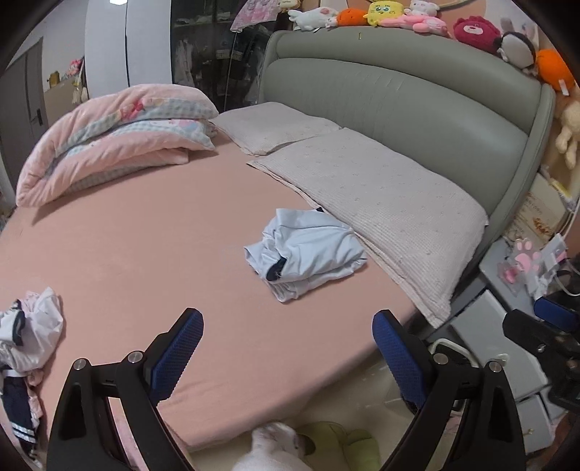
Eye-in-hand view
What depth would a depth sensor at the camera report for the spot at (456, 224)? Tell me briefly.
Answer:
The spot at (456, 224) sits 42.6 centimetres from the camera.
Need depth of the spot at (339, 368) from the camera. Tell me briefly.
Answer:
The depth of the spot at (339, 368) is 29.8 centimetres.
depth from camera for the spot at (119, 137)
Use a full sentence.
Answer:
From the viewpoint of this photo, the spot at (119, 137) is 52.0 centimetres away.
Could you estimate how far the spot at (350, 262) is from the camera? Tell me briefly.
Answer:
The camera depth at the spot at (350, 262) is 39.9 centimetres.
Need depth of the spot at (190, 161) from the camera. Use a full sentence.
Answer:
The spot at (190, 161) lies at roughly 71.9 centimetres from the camera.
Which is nearer to the camera, would you say: the spot at (353, 196) or the spot at (394, 313)? Use a full sentence.
Answer:
Between the spot at (353, 196) and the spot at (394, 313), the one that comes first in depth is the spot at (394, 313).
